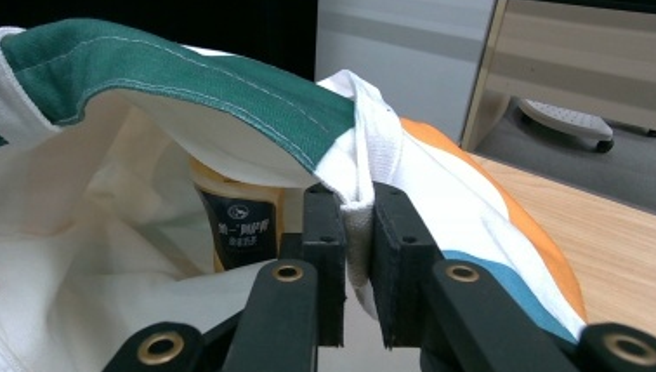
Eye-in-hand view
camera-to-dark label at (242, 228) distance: 237 mm.
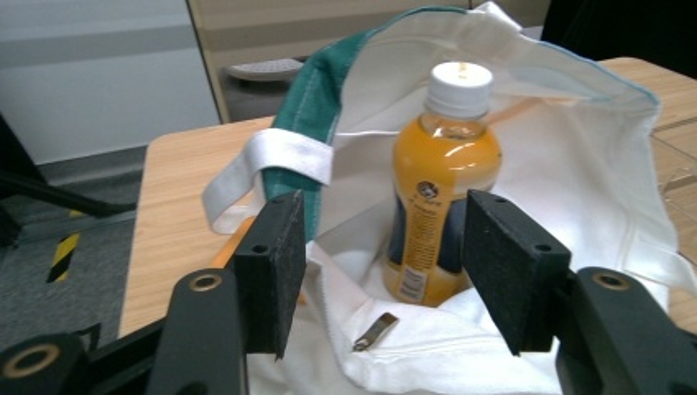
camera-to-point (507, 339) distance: 79 mm.
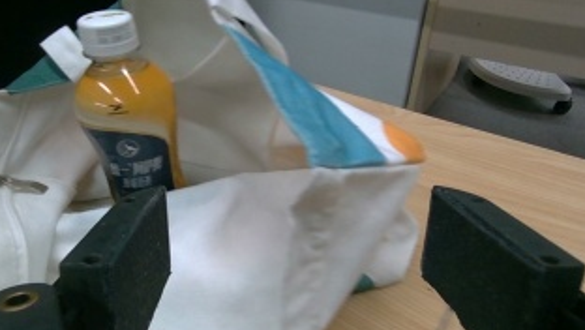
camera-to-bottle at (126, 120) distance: 225 mm.
